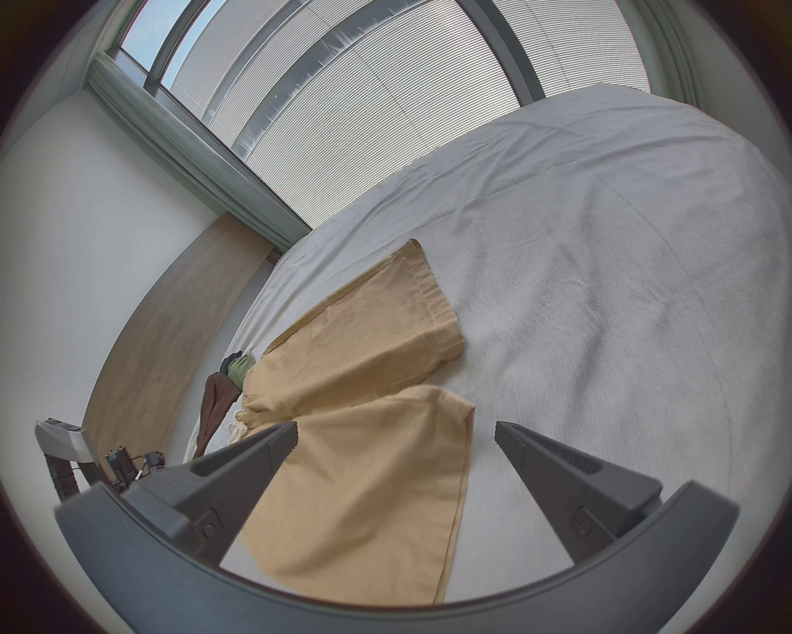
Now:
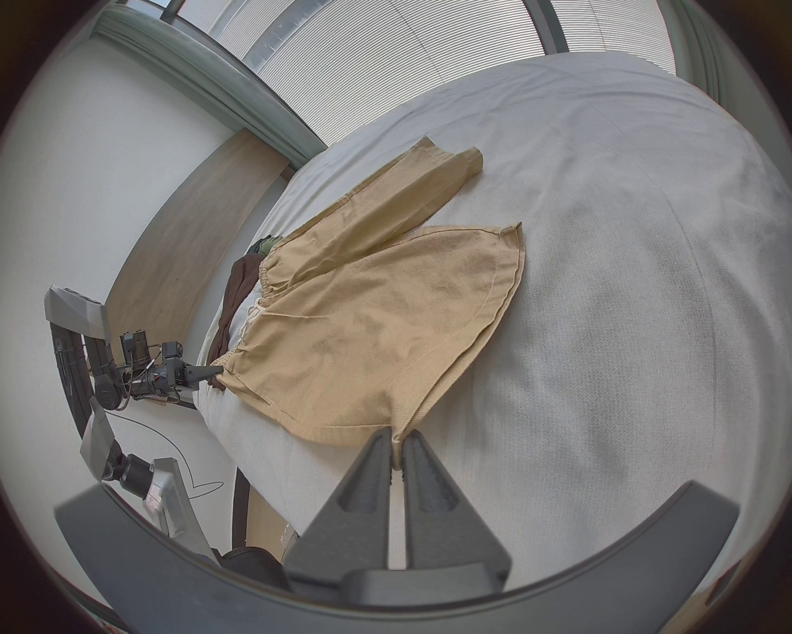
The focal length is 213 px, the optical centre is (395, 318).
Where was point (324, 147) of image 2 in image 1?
[307, 231]
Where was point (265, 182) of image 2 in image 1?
[249, 270]
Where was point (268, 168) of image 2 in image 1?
[252, 254]
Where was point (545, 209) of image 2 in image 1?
hidden
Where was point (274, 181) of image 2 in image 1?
[259, 267]
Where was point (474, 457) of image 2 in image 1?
out of view
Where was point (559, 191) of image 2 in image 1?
[573, 434]
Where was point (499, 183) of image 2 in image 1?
[477, 391]
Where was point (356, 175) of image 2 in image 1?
[319, 293]
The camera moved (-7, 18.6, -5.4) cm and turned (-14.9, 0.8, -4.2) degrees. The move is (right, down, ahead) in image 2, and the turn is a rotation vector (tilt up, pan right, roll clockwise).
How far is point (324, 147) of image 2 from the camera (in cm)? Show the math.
In image 1: (307, 231)
Lens distortion: too large to triangulate
Depth ≈ 104.0 cm
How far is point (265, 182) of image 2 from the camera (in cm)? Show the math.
In image 1: (249, 270)
Lens distortion: too large to triangulate
Depth ≈ 100.5 cm
